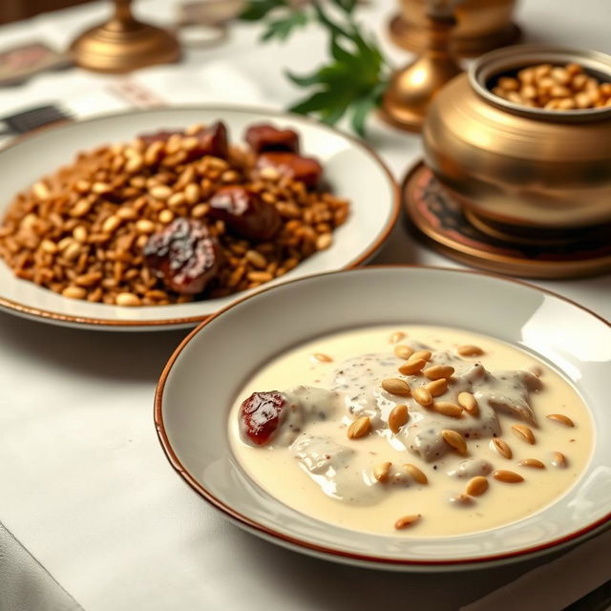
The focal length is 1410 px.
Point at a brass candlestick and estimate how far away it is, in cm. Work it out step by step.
Pixel: (422, 76)
Endpoints: (395, 126), (452, 15)
Size in pixels = √((452 - 395)² + (126 - 15)²) = 125 px
True size ≈ 9.7 cm
Depth = focal length × true size / size in pixels = 1410 × 9.7 / 125 = 109.4 cm
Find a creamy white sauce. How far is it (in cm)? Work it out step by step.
Pixel: (352, 464)
Endpoints: (229, 427), (590, 438)
Size in pixels = √((590 - 229)² + (438 - 427)²) = 361 px
True size ≈ 18.8 cm
Depth = focal length × true size / size in pixels = 1410 × 18.8 / 361 = 73.4 cm
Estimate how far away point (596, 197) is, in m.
0.875
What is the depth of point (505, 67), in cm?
93.5
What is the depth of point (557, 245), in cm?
91.9
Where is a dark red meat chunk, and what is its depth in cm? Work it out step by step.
Pixel: (183, 256)
Endpoints: (153, 234), (212, 278)
Size in pixels = √((212 - 153)² + (278 - 234)²) = 74 px
True size ≈ 4.5 cm
Depth = focal length × true size / size in pixels = 1410 × 4.5 / 74 = 85.7 cm
